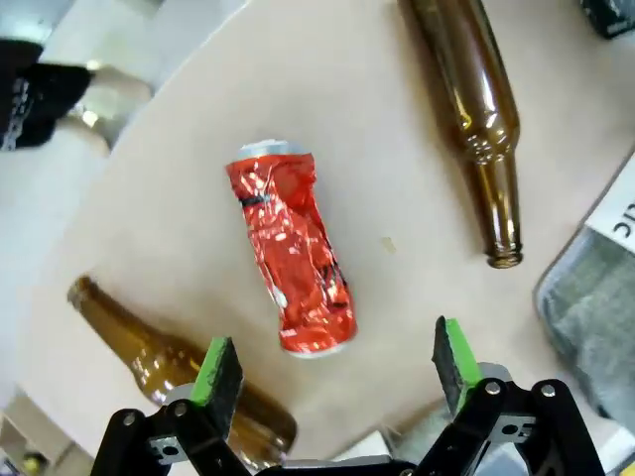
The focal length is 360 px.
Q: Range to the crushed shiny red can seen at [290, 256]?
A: 0.20 meters
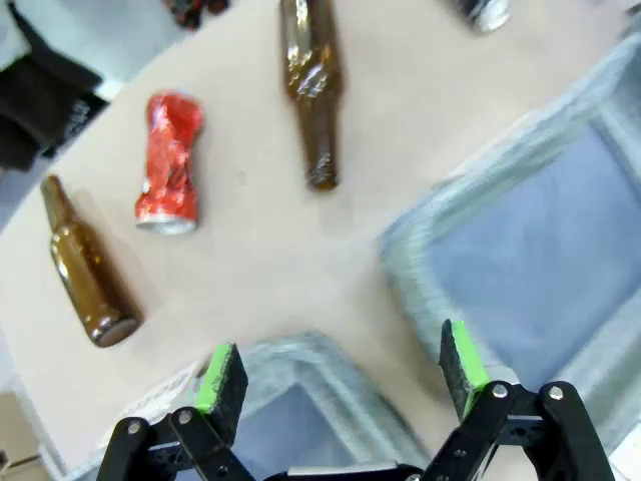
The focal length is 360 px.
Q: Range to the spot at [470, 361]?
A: 0.11 meters
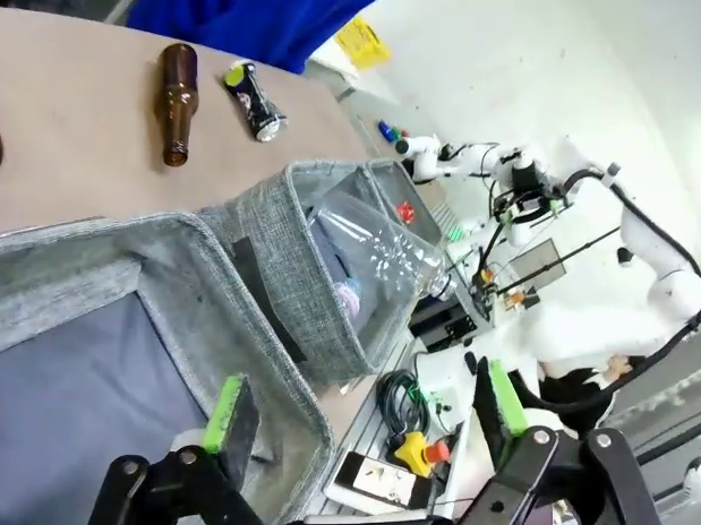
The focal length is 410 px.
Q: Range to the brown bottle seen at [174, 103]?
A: 0.40 meters
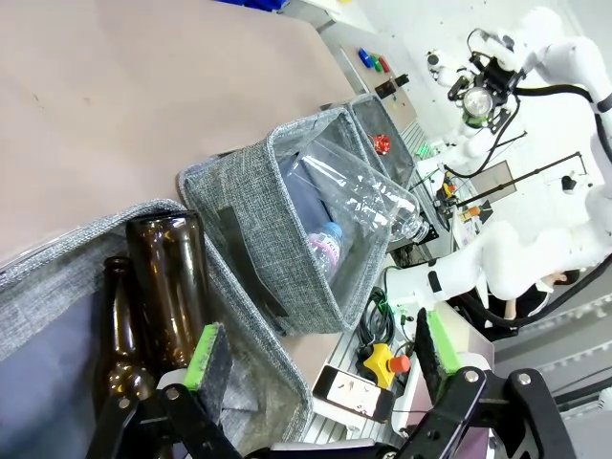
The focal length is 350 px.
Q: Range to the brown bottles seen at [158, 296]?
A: 0.22 meters
